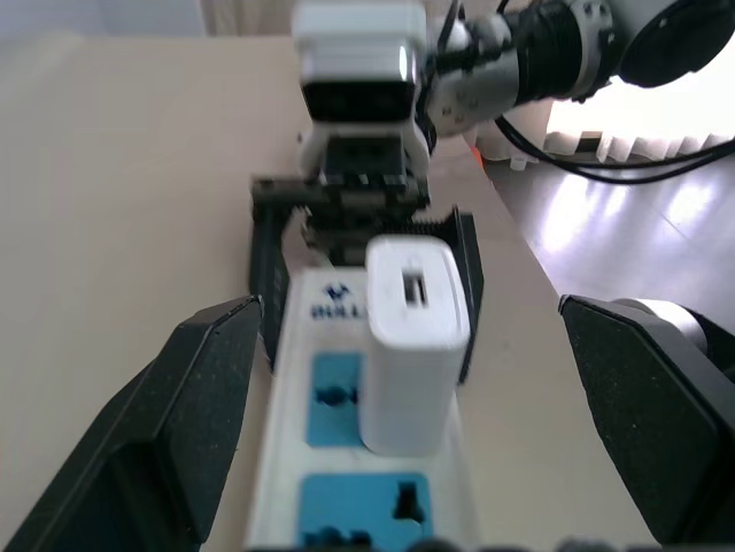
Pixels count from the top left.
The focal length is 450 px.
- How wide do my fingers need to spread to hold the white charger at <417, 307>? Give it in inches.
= 1.0
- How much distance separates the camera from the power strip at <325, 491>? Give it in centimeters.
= 13.2
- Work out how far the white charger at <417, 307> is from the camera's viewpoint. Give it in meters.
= 0.121
